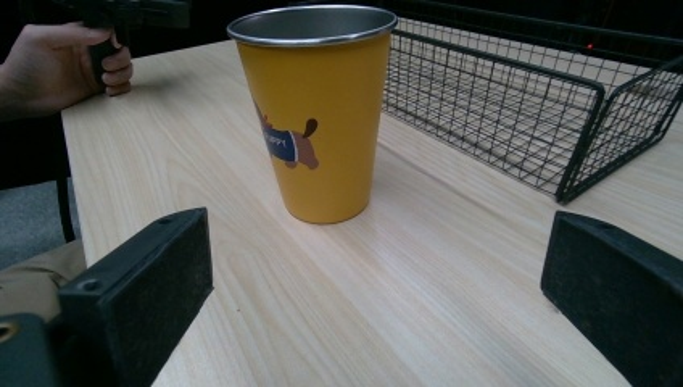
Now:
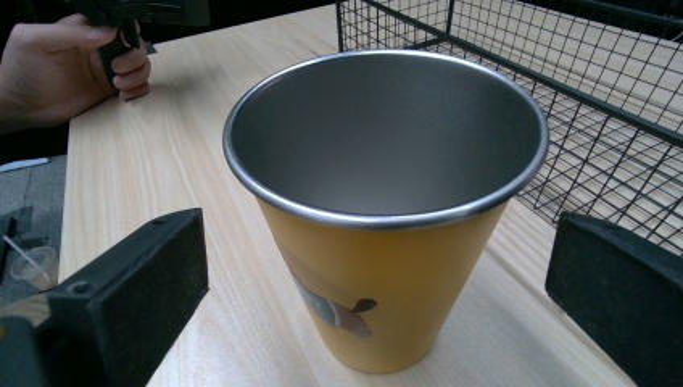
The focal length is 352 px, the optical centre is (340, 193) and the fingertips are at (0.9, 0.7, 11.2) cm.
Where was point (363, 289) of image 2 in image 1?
[308, 109]
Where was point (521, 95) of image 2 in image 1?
[388, 10]
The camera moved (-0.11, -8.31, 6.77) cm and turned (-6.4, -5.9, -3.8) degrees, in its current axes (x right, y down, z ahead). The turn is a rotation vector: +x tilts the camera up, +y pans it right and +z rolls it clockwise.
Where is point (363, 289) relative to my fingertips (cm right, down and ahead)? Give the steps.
In image 1: (308, 109)
Lens distortion: small
With the camera's turn undone = (308, 109) rotated by (6.4, 5.9, 3.8) degrees = (351, 66)
Shift in y = 66 - 289 = -223 px
Pixels from centre = 66 - 193 = -127 px
Depth = (focal length × move down - pixels from centre × move ahead) / shift = (352 × (-8.31) - (-127) × 6.77) / (-223) = (-2925.12 - (-859.79)) / (-223) = -2065.33 / (-223) = 9.3 cm
Right of the camera = (x - centre x) × depth / focal length = (363 - 340) × 9.3 / 352 = 0.6 cm
Down from the camera = (y - centre y) × depth / focal length = (289 - 193) × 9.3 / 352 = 2.5 cm
Offset = (right, down, depth) - fingertips = (0.6, 2.5, 9.3) - (0.9, 0.7, 11.2) = (-0.3, 1.8, -1.9) cm
Is that point where the fingertips would close? maybe
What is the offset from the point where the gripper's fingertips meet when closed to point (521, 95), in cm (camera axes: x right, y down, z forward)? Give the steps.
In image 1: (388, 10)
Lens distortion: small
With the camera's turn undone = (388, 10) rotated by (6.4, 5.9, 3.8) degrees = (445, -43)
Shift in y = -43 - 95 = -138 px
Pixels from centre = -43 - 193 = -236 px
Depth = (focal length × move down - pixels from centre × move ahead) / shift = (352 × (-8.31) - (-236) × 6.77) / (-138) = (-2925.12 - (-1597.72)) / (-138) = -1327.4 / (-138) = 9.6 cm
Right of the camera = (x - centre x) × depth / focal length = (521 - 340) × 9.6 / 352 = 4.9 cm
Down from the camera = (y - centre y) × depth / focal length = (95 - 193) × 9.6 / 352 = -2.7 cm
Offset = (right, down, depth) - fingertips = (4.9, -2.7, 9.6) - (0.9, 0.7, 11.2) = (4.0, -3.4, -1.6) cm
Is that point where the fingertips would close? no
